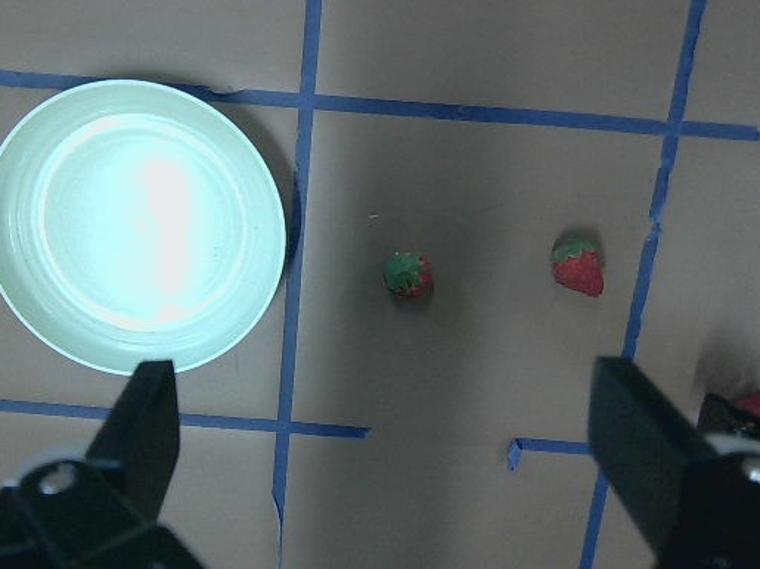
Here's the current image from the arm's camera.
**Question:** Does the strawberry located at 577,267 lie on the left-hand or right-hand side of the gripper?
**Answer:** right

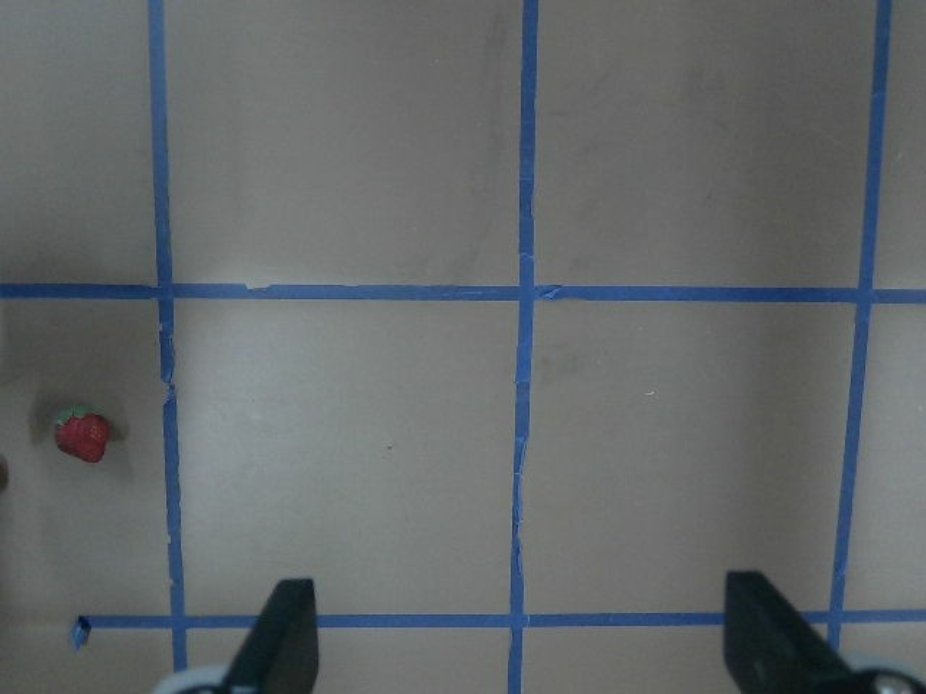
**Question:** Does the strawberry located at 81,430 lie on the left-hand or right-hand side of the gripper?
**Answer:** left

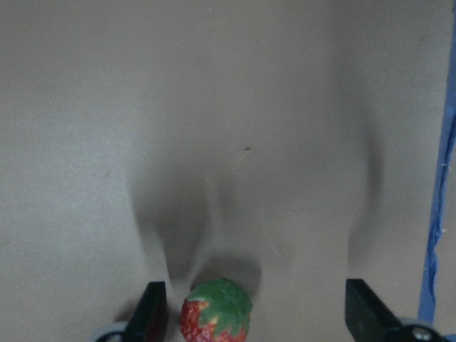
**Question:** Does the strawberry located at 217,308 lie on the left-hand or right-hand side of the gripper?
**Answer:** left

